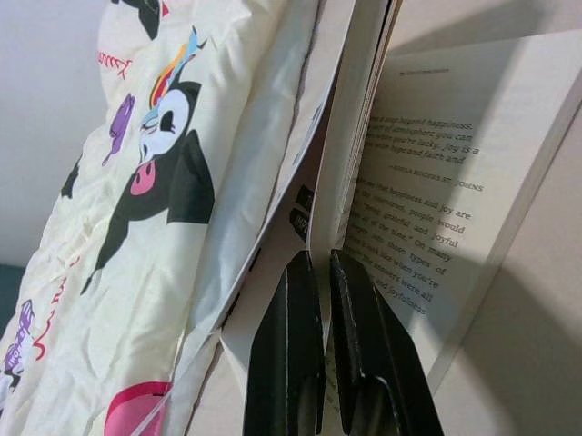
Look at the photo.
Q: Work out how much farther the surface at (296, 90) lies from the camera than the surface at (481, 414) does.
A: Approximately 18.8 cm
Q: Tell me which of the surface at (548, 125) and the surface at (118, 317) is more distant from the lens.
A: The surface at (118, 317)
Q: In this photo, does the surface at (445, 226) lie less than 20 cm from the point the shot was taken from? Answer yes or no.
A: Yes
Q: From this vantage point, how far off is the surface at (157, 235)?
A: Approximately 27.6 cm
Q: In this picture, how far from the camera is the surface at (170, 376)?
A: Approximately 24.8 cm
